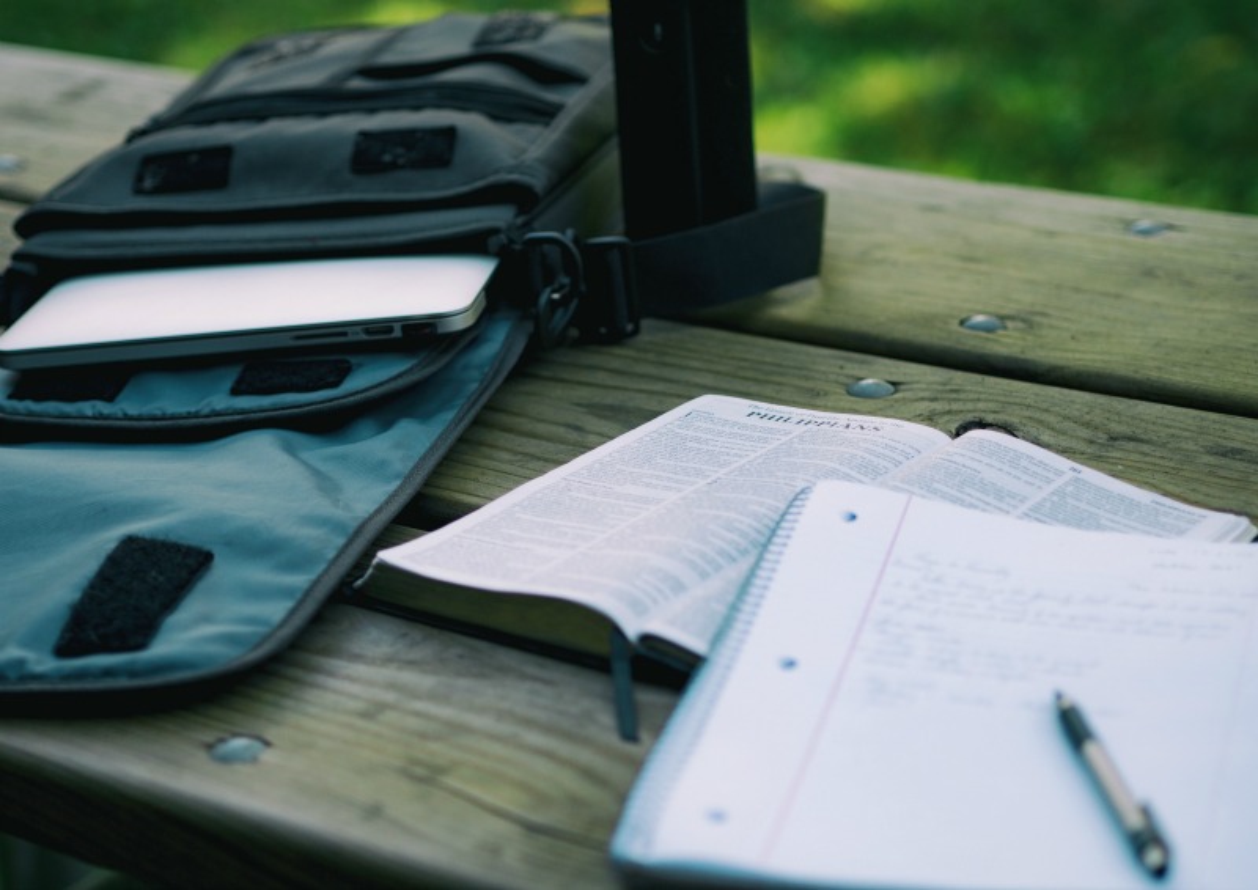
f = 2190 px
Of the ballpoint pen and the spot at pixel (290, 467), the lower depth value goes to the ballpoint pen.
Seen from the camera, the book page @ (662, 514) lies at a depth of 94.7 centimeters.
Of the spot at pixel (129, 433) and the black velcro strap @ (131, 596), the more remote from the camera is the spot at pixel (129, 433).
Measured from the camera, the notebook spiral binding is 83.4 centimeters away.
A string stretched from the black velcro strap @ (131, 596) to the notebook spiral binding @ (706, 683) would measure 24.4 centimeters.
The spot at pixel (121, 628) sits 88.1 centimeters from the camera.
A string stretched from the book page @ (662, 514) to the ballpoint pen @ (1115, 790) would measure 25.3 centimeters.
